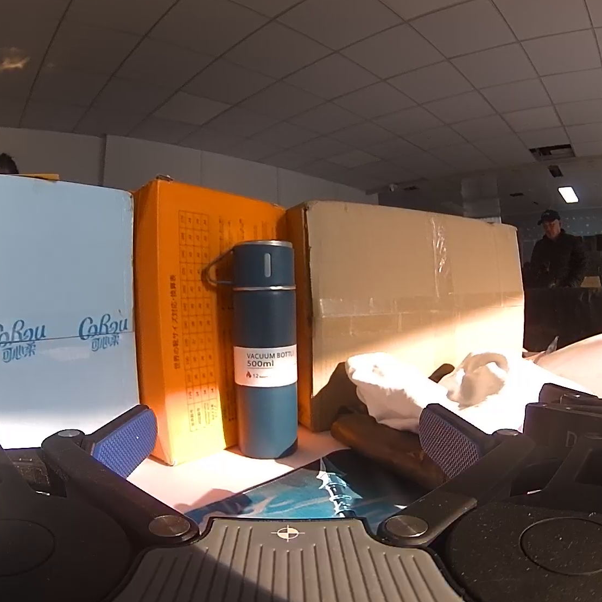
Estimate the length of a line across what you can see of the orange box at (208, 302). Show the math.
True size ≈ 28.9 cm
Opposite edges: (207, 454), (209, 189)
Size in pixels = √((209 - 207)² + (454 - 189)²) = 265 px
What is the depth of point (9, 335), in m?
0.274
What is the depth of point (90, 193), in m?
0.338
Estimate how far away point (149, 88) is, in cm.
293.1
